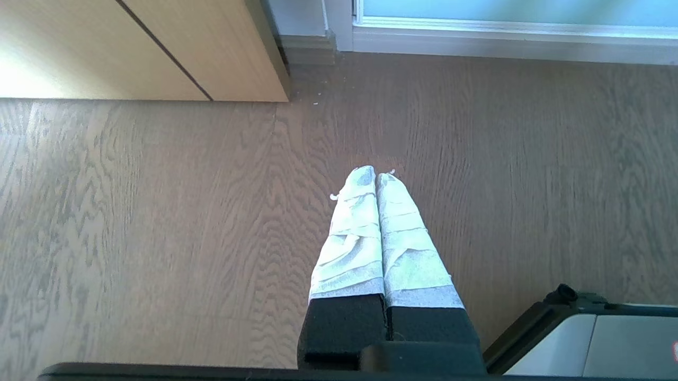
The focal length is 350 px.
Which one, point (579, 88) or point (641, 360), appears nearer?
point (641, 360)

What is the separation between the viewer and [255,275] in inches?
24.86

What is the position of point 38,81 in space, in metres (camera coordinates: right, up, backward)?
(-0.554, 0.211, -0.628)

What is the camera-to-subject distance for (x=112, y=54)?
20.99 inches

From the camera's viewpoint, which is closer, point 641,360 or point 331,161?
point 641,360

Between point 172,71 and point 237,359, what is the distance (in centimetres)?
51.0

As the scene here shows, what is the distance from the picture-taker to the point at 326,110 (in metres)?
0.690

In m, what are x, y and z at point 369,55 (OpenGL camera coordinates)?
(0.061, 0.291, -0.710)

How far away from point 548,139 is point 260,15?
0.565 metres

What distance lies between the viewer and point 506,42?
0.656 meters

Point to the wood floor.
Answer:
(159,211)

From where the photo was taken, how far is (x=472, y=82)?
2.264 ft

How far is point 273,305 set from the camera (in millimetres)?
621

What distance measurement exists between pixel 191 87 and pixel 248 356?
19.60 inches

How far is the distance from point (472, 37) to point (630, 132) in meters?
0.355

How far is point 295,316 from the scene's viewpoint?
61.5 centimetres

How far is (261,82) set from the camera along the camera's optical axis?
0.604m
